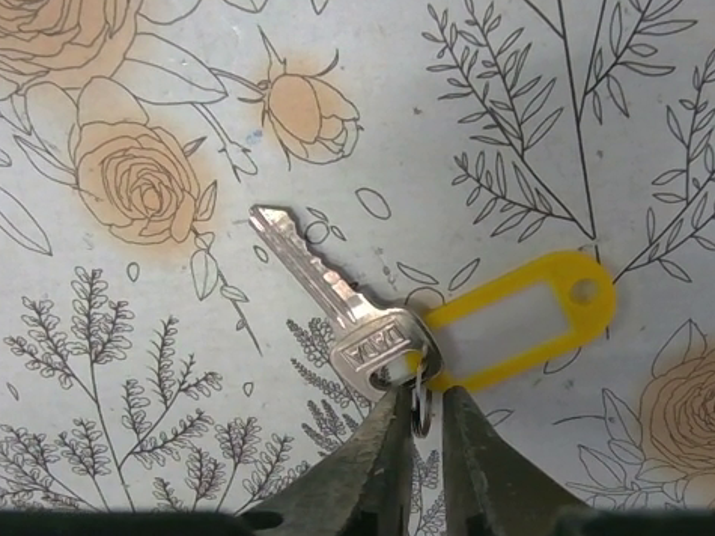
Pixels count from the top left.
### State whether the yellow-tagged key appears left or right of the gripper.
Right

